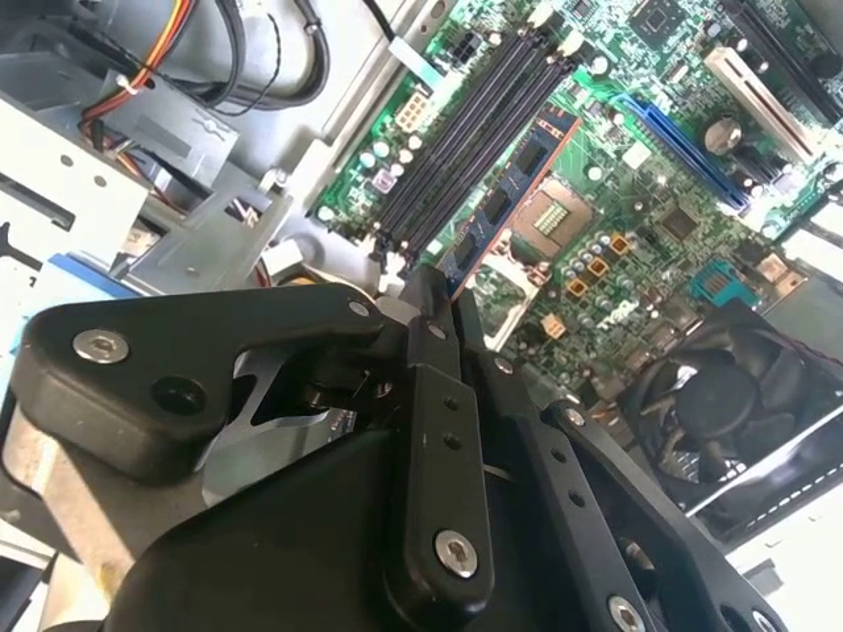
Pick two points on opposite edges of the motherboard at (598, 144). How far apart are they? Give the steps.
Actual span ≈ 25.1 cm
Endpoints: (442, 27), (793, 290)
Span in the image = √((793 - 442)² + (290 - 27)²) = 439 px
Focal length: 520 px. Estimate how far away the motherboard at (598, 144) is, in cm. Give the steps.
Depth = focal length · actual span / span in the image = 520 · 25.1 / 439 = 29.7 cm
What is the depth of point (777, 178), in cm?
31.0
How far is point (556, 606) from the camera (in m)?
0.07
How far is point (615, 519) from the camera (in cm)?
9.6
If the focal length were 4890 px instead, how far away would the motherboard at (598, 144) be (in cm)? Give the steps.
Depth = focal length · actual span / span in the image = 4890 · 25.1 / 439 = 279.6 cm
